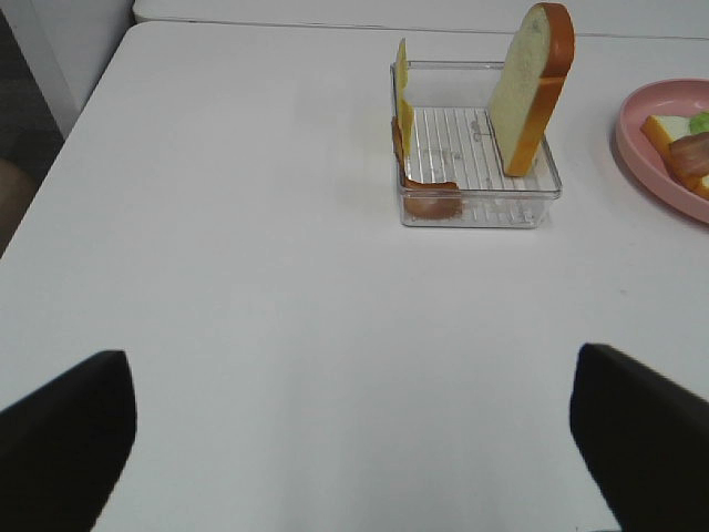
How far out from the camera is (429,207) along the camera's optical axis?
1.539 ft

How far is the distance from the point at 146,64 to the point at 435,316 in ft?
1.479

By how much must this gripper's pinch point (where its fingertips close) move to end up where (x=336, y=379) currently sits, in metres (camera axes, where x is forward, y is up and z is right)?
(0.264, -0.065, -0.011)

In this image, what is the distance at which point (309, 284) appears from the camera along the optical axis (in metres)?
0.438

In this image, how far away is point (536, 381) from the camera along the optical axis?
1.274 ft

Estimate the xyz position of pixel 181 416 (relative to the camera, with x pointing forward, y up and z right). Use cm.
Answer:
(36.4, -11.6, -11.3)

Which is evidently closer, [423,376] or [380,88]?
[423,376]

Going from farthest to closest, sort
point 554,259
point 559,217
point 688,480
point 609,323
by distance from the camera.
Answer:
point 559,217, point 554,259, point 609,323, point 688,480

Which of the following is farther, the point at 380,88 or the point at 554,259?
the point at 380,88

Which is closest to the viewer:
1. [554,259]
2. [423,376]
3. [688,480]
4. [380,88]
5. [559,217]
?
[688,480]

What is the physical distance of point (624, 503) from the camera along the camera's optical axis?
0.338 ft

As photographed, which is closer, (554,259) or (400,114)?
(554,259)

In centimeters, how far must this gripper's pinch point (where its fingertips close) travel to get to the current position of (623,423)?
5.4

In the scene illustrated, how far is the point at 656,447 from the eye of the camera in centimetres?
9.3

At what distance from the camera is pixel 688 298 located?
0.440 meters

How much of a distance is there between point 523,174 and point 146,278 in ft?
1.138

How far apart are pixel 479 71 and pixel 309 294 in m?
0.304

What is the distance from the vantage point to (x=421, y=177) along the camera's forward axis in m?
0.523

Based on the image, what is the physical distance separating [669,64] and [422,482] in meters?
0.588

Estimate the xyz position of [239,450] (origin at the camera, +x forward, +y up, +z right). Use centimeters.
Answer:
(35.1, -13.3, -7.2)

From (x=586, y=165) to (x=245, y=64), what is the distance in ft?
1.280

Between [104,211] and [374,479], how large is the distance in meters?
0.323

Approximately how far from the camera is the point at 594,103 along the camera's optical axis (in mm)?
607

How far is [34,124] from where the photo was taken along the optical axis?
5.923 feet

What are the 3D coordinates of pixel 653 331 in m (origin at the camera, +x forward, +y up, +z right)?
(0.418, -0.068, 0.228)

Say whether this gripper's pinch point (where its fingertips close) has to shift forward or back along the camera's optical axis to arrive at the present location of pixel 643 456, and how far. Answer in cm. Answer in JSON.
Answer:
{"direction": "back", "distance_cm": 2.4}

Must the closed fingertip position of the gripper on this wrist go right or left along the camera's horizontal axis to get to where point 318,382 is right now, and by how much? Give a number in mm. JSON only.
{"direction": "left", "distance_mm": 24}
